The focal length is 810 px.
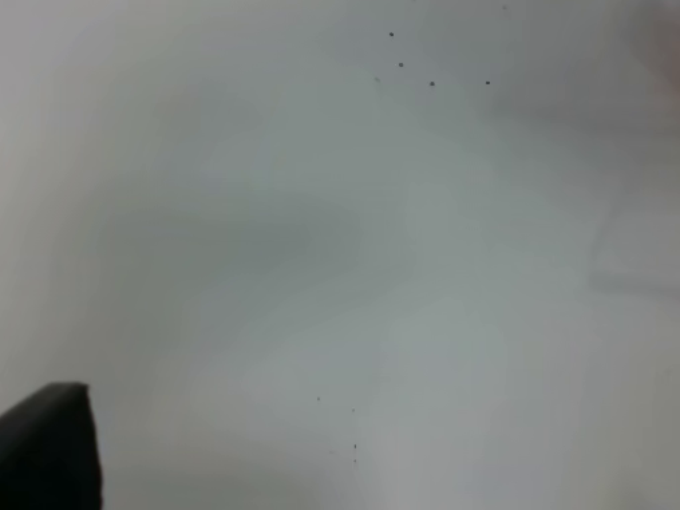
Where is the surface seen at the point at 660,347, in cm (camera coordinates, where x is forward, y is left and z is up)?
(41.5, -16.5, -4.8)

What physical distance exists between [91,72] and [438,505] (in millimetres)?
335

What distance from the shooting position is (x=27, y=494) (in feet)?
0.287

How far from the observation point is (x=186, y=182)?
0.476 metres

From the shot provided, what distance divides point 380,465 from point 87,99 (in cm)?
28.8

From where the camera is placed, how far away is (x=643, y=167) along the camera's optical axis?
471 mm

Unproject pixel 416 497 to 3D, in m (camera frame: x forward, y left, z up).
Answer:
(0.373, -0.035, -0.111)

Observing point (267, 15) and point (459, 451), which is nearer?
point (459, 451)

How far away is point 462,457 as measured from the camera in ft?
1.259

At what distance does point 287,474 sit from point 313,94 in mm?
233

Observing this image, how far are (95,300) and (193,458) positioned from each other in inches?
4.18

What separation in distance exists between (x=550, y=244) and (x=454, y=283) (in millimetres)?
60

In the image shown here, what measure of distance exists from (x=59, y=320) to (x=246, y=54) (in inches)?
7.90

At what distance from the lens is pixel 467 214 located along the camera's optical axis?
459mm

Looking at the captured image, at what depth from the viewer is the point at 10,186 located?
48.0 centimetres

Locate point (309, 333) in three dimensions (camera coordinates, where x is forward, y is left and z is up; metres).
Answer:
(0.424, 0.016, -0.041)

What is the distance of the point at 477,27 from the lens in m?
0.517

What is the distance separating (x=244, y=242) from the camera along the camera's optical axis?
1.493 feet

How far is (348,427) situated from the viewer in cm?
39.4
